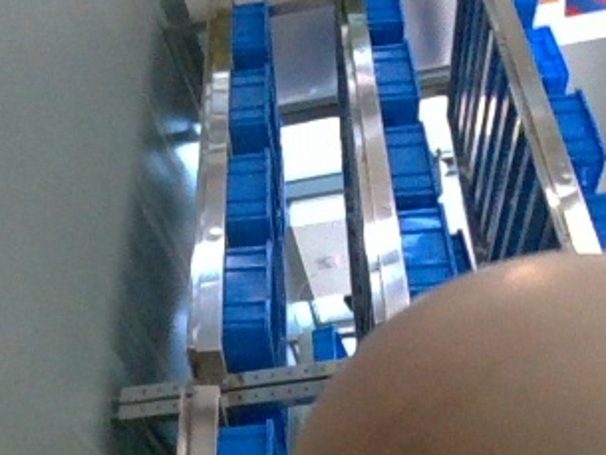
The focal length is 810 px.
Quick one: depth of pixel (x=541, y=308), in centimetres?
around 7.7 centimetres
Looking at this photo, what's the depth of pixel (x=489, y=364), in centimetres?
around 7.3 centimetres
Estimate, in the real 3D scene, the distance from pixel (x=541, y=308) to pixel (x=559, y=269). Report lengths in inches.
around 0.3 inches
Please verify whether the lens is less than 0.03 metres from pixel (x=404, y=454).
no
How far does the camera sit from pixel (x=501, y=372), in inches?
around 2.8 inches
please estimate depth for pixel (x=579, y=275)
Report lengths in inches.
around 3.2 inches
